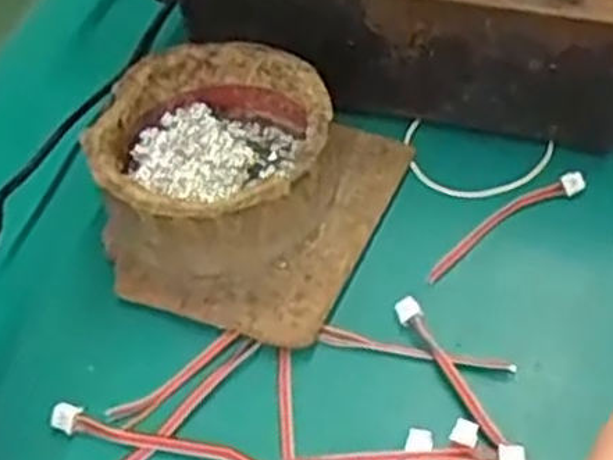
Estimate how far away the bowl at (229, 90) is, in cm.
33.6
